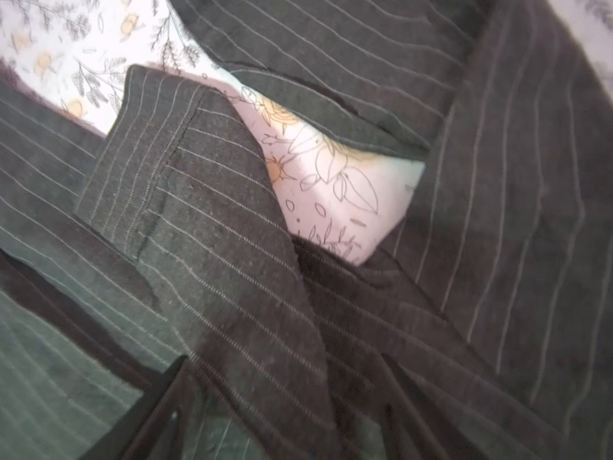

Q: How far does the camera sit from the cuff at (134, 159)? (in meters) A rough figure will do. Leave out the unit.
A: 0.13
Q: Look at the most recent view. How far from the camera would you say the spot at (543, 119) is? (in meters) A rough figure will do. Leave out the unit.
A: 0.10
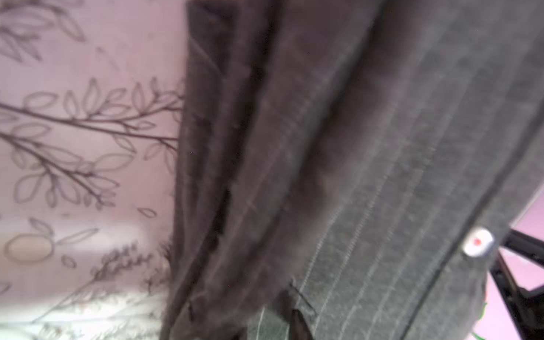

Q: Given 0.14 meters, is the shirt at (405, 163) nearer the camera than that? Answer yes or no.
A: Yes.
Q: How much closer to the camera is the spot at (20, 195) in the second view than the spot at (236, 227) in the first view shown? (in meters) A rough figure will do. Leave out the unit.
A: 0.05
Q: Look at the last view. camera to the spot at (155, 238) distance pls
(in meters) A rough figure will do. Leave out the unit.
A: 0.08
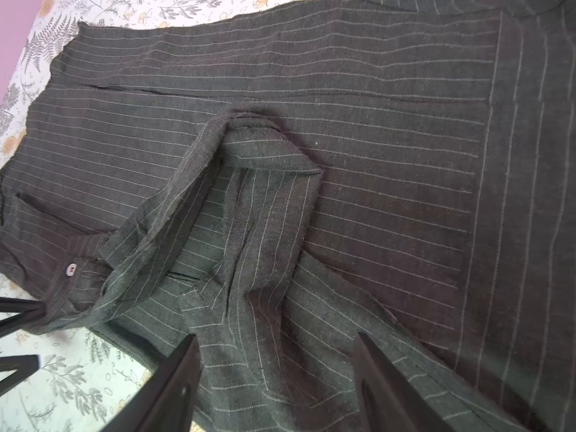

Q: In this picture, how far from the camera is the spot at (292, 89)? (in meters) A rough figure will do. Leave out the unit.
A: 0.22
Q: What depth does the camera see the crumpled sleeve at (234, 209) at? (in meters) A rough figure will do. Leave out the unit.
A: 0.21
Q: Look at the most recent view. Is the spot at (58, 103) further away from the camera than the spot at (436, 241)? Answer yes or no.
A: Yes.
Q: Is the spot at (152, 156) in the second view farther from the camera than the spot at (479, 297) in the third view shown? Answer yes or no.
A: No.
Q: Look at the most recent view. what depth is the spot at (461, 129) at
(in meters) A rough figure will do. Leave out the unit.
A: 0.17
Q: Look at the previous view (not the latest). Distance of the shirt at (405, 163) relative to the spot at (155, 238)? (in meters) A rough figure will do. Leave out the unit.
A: 0.08
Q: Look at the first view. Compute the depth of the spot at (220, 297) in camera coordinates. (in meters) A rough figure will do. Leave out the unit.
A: 0.10
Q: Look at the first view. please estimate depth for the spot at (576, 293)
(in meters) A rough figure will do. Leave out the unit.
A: 0.10
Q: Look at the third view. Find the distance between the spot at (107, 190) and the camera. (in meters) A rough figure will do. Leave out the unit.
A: 0.27
